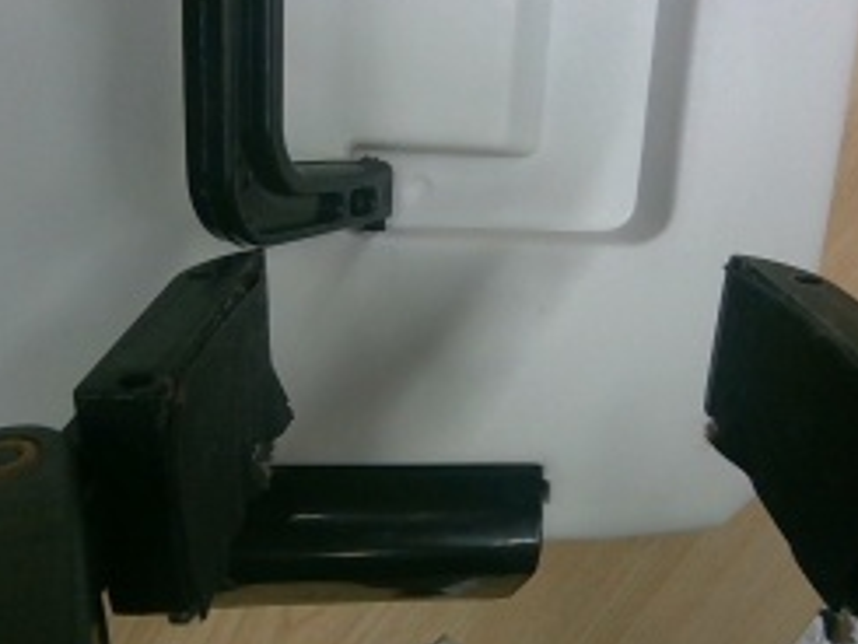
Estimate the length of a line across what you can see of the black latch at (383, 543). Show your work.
True size ≈ 2.6 cm
Opposite edges: (383, 467), (383, 596)
Size in the image = 596 - 467 = 129 px
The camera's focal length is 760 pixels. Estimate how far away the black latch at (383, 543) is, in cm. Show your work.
Depth = focal length × true size / size in the image = 760 × 2.6 / 129 = 15.3 cm
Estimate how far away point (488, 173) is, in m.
0.137
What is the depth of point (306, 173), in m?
0.107
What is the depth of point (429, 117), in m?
0.134
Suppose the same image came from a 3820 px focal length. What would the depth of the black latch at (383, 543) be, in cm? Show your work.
Depth = focal length × true size / size in the image = 3820 × 2.6 / 129 = 77.0 cm
